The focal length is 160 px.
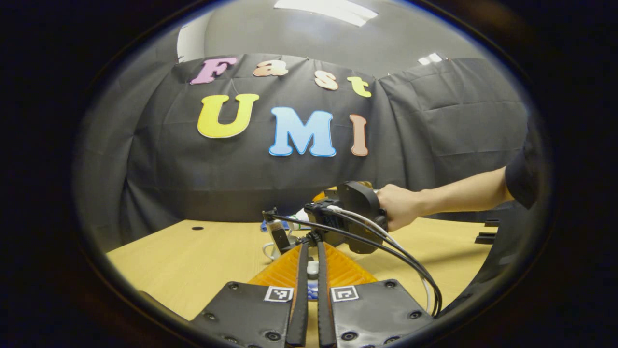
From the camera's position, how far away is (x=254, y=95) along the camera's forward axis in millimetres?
739

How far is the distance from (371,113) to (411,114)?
1.051 feet

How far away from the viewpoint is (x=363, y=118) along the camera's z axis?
974 millimetres

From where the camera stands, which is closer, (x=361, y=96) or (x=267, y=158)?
(x=267, y=158)

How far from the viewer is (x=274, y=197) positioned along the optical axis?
0.742m

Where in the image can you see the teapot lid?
(313, 267)

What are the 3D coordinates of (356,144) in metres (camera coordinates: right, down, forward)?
(0.296, -0.245, 0.926)

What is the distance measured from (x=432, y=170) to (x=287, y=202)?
3.061 ft

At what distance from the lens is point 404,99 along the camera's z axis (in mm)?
906

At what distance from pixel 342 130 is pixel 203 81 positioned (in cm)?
101.6

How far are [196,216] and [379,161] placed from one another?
1.190 metres

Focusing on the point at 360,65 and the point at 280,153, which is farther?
the point at 360,65

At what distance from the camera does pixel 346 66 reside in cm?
104.7

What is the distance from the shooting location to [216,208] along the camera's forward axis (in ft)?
2.173

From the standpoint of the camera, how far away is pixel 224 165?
66.8cm

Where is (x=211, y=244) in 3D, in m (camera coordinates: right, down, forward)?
(-0.325, 0.247, 0.389)

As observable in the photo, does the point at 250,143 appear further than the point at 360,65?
No

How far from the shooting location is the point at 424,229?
0.485 meters
